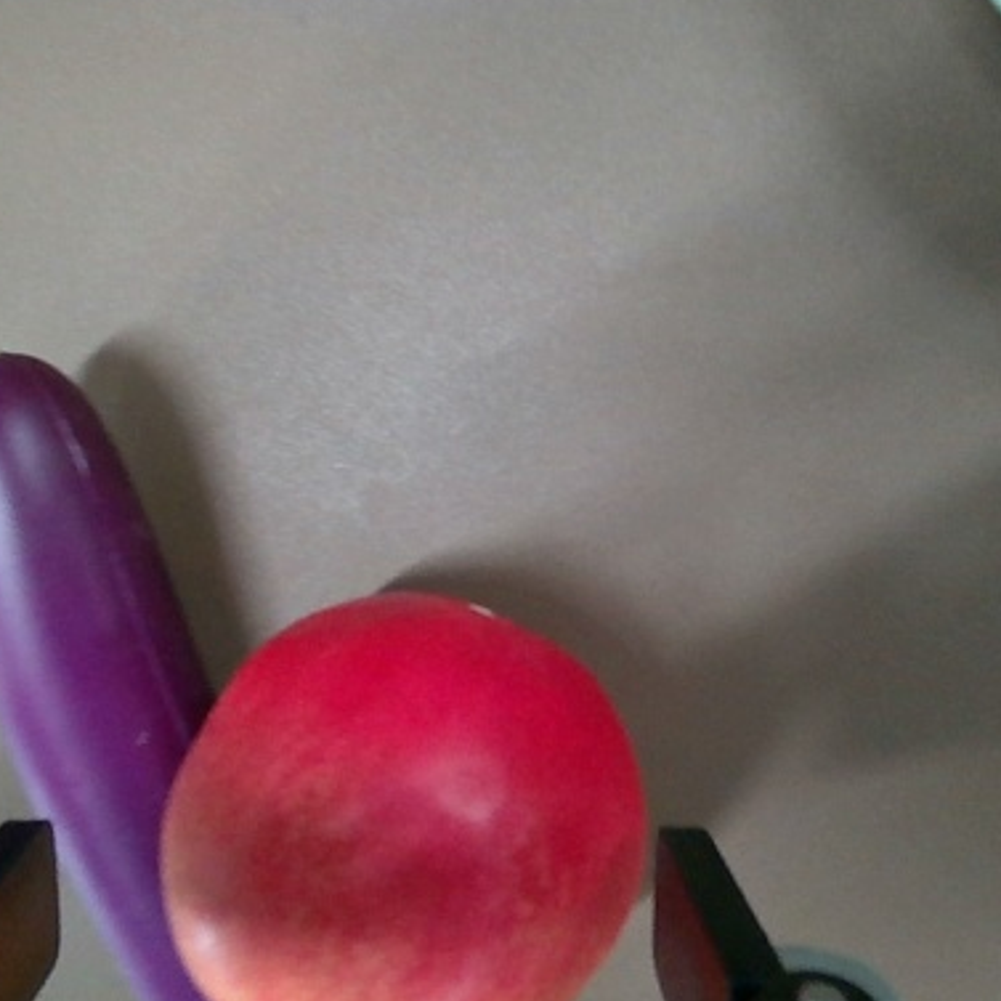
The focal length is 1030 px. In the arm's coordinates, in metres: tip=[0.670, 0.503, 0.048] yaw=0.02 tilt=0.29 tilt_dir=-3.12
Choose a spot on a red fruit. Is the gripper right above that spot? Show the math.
Red fruit: pixel (407, 821)
Where the gripper would land: (366, 848)
Gap right in the picture: about 0.012 m
Gap up in the picture: about 0.013 m
Picture right, in the arm's axes = (cos(yaw), sin(yaw)) = (cos(0.02), sin(0.02)) = (1.000, 0.020)
Picture up, in the arm's axes = (-sin(yaw), cos(yaw)) = (-0.020, 1.000)
Move = gap right * picture right + gap up * picture up = 0.012 * (1.000, 0.020) + 0.013 * (-0.020, 1.000) = (0.012, 0.013) m
New position = tip + move = (0.670, 0.503) + (0.012, 0.013) = (0.682, 0.516) m
Distance to move = sqrt(0.012^2 + 0.013^2) = 0.018 m
Lined up (within 0.02 m)? 0.018 < 0.02, so yes
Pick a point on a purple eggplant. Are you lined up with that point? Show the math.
Purple eggplant: pixel (75, 630)
Where the gripper would land: (366, 848)
Gap right in the picture: about -0.055 m
Gap up in the picture: about 0.030 m
Picture right, in the arm's axes = (cos(yaw), sin(yaw)) = (cos(0.02), sin(0.02)) = (1.000, 0.020)
Picture up, in the arm's axes = (-sin(yaw), cos(yaw)) = (-0.020, 1.000)
Move = gap right * picture right + gap up * picture up = -0.055 * (1.000, 0.020) + 0.030 * (-0.020, 1.000) = (-0.056, 0.029) m
New position = tip + move = (0.670, 0.503) + (-0.056, 0.029) = (0.614, 0.532) m
Distance to move = sqrt((-0.056)^2 + 0.029^2) = 0.063 m
Lined up (within 0.02 m)? 0.063 >= 0.02, so no
